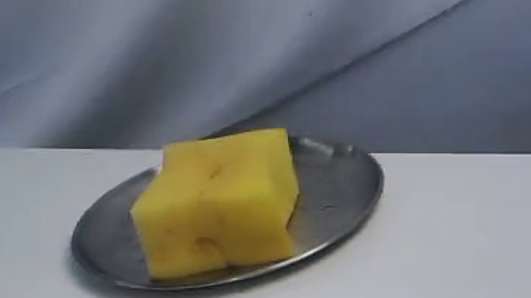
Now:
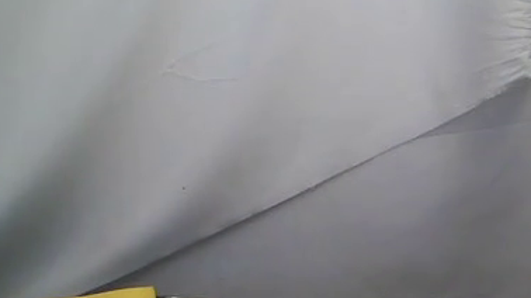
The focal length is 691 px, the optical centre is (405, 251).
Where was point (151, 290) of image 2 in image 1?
[282, 132]
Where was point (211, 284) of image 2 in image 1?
[342, 123]
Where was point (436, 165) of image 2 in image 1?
out of view
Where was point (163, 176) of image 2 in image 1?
[287, 1]
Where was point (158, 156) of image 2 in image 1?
out of view
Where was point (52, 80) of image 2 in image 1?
out of view
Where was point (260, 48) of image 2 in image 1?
out of view
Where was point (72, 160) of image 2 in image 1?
out of view
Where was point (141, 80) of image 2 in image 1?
out of view
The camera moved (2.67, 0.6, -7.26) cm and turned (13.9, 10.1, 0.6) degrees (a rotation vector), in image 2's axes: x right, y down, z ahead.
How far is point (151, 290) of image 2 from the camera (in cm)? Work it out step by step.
In image 1: (282, 132)
Lens distortion: small
Without the rotation = (282, 132) rotated by (-13.9, -10.1, -0.6) degrees = (152, 302)
Parallax in y = 302 - 290 = 12 px
Pixels from centre = 302 - 251 = 51 px
Depth = (focal length * move down - pixels from centre * move ahead) / parallax = (691 * 0.6 - 51 * (-7.26)) / 12 = (414.6 - (-370.26)) / 12 = 784.86 / 12 = 65.4 cm
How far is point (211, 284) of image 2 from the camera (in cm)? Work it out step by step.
In image 1: (342, 123)
Lens distortion: small
Without the rotation = (342, 123) rotated by (-13.9, -10.1, -0.6) degrees = (217, 293)
Parallax in y = 293 - 284 = 9 px, too small to triangulate
Depth by eye: about 88.5 cm
